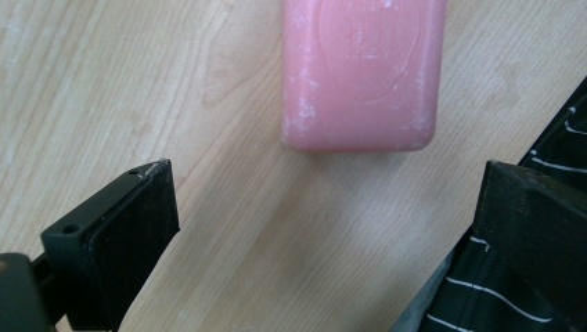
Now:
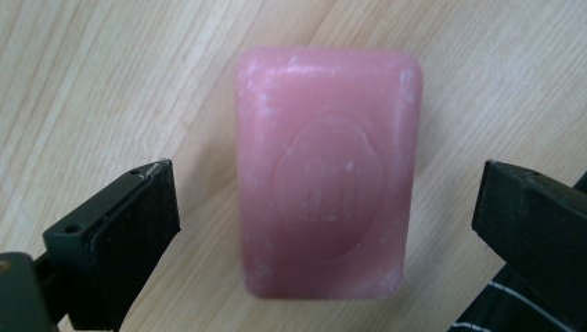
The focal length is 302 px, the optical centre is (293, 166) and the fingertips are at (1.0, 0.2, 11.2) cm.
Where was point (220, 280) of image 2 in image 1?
[255, 165]
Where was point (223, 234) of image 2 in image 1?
[259, 117]
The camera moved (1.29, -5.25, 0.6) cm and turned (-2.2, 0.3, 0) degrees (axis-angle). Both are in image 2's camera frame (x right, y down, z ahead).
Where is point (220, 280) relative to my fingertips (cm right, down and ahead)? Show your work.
Same point in image 1: (255, 165)
Lens distortion: small
Without the rotation = (255, 165) rotated by (2.2, -0.3, 0) degrees = (253, 153)
Shift in y = 153 - 280 = -127 px
Pixels from centre = 153 - 166 = -13 px
Depth = (focal length × move down - pixels from centre × move ahead) / shift = (302 × (-5.25) - (-13) × 0.6) / (-127) = (-1585.5 - (-7.8)) / (-127) = -1577.7 / (-127) = 12.4 cm
Right of the camera = (x - centre x) × depth / focal length = (220 - 293) × 12.4 / 302 = -3.0 cm
Down from the camera = (y - centre y) × depth / focal length = (280 - 166) × 12.4 / 302 = 4.7 cm
From the fingertips = (right, down, depth) - fingertips = (-3.0, 4.7, 12.4) - (1.0, 0.2, 11.2) = (-4.0, 4.5, 1.2) cm
If I closed now, would that point be between the fingertips? no
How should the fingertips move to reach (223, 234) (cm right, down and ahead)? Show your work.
Same point in image 1: (259, 117)
Lens distortion: small
Without the rotation = (259, 117) rotated by (2.2, -0.3, 0) degrees = (257, 105)
Shift in y = 105 - 234 = -129 px
Pixels from centre = 105 - 166 = -61 px
Depth = (focal length × move down - pixels from centre × move ahead) / shift = (302 × (-5.25) - (-61) × 0.6) / (-129) = (-1585.5 - (-36.6)) / (-129) = -1548.9 / (-129) = 12.0 cm
Right of the camera = (x - centre x) × depth / focal length = (223 - 293) × 12.0 / 302 = -2.8 cm
Down from the camera = (y - centre y) × depth / focal length = (234 - 166) × 12.0 / 302 = 2.7 cm
From the fingertips = (right, down, depth) - fingertips = (-2.8, 2.7, 12.0) - (1.0, 0.2, 11.2) = (-3.8, 2.5, 0.8) cm
If I closed now, would that point be between the fingertips? no
